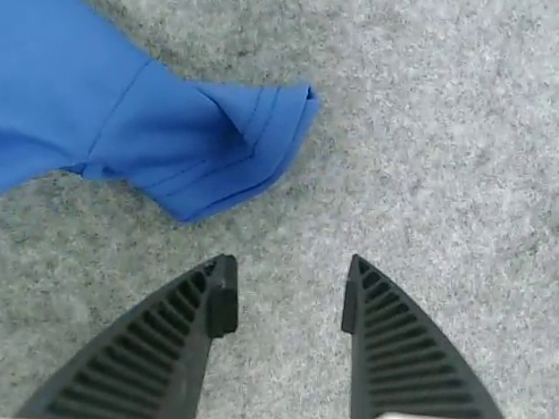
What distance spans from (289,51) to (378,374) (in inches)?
6.26

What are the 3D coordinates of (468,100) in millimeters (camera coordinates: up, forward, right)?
(51, 241, 89)

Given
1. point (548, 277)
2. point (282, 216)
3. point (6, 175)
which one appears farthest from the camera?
point (548, 277)

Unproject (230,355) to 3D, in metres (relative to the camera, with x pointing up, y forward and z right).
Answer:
(-0.058, 0.206, -0.020)

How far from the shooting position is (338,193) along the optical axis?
0.22 meters

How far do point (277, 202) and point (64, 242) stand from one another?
0.08m

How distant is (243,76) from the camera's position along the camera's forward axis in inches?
8.37

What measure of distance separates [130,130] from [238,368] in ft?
0.34

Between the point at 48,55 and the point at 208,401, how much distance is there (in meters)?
0.14

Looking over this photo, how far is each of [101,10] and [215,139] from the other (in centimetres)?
7.3

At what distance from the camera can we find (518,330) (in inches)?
9.53

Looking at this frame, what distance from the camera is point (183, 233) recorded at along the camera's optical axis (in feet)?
0.67

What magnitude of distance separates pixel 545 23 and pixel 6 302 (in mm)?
272

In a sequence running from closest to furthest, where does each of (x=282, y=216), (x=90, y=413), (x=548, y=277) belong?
1. (x=90, y=413)
2. (x=282, y=216)
3. (x=548, y=277)

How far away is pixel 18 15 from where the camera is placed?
0.16m

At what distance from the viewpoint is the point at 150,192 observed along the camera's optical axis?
0.18m

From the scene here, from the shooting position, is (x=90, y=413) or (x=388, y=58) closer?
(x=90, y=413)

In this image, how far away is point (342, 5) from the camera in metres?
0.23

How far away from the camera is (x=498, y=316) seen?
9.45 inches

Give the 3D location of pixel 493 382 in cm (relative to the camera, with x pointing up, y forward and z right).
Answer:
(-7.8, 23.7, 9.7)

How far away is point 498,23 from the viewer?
0.25 m

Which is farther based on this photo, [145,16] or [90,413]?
[145,16]
